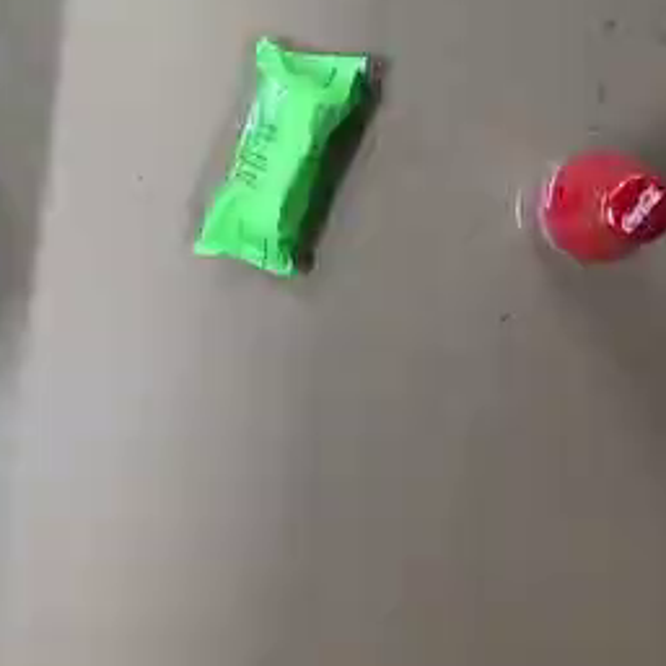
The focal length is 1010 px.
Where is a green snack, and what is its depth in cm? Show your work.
Pixel: (304, 91)
Endpoints: (250, 262), (314, 54)
Apparent size = sqrt((314 - 250)^2 + (262 - 54)^2) = 218 px
True size: about 11.7 cm
Distance from the camera = focal length * true size / apparent size = 1010 * 11.7 / 218 = 54.2 cm
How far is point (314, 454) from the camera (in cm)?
60.6
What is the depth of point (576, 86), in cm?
55.6
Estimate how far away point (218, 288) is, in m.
0.586
